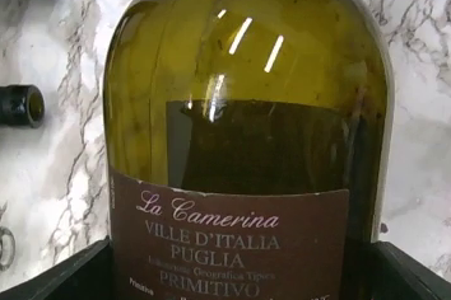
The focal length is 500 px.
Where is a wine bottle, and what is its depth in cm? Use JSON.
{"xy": [250, 75], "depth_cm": 10.5}
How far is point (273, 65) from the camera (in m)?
0.10
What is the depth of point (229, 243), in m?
0.11
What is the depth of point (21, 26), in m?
0.37
